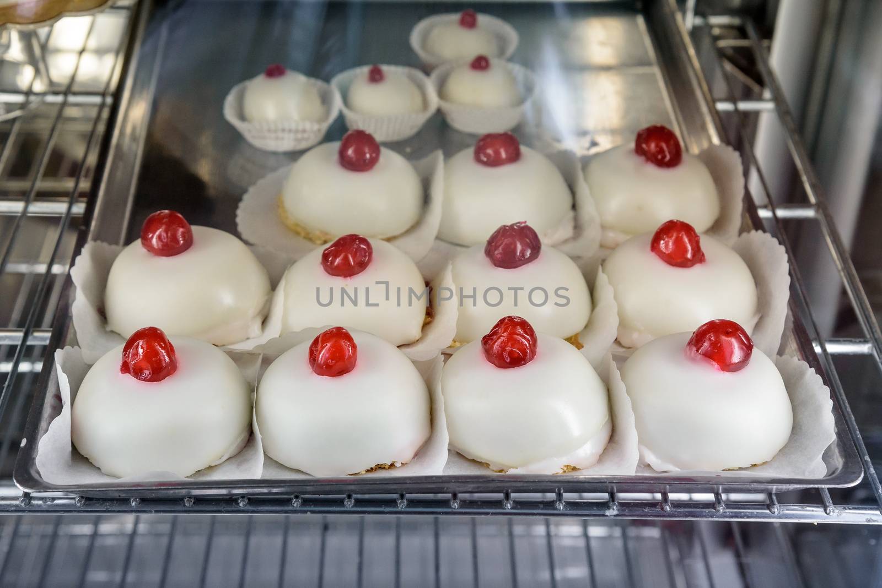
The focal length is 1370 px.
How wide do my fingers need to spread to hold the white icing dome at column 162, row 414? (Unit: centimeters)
Around 7.0 centimeters.
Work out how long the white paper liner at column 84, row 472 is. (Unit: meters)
Around 0.084 meters.
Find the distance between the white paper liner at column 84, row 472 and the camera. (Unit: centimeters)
Around 53.3 centimeters.
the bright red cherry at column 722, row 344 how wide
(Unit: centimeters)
Around 2.4 centimeters.
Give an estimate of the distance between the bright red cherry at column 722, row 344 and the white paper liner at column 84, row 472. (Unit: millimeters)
Around 255 millimeters.
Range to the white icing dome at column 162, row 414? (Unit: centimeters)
Around 52.9 centimeters.
